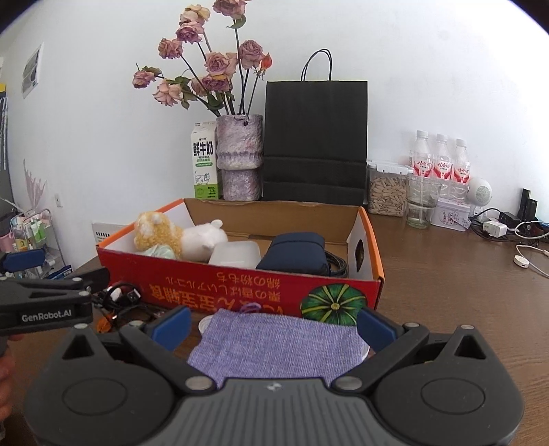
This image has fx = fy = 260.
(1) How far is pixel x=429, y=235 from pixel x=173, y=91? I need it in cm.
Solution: 68 cm
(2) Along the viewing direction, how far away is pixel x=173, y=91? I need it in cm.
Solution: 50 cm
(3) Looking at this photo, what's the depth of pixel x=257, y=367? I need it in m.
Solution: 0.20 m
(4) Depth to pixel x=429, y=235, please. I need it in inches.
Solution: 19 in
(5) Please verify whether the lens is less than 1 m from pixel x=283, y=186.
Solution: yes
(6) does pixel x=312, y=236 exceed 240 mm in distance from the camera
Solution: yes
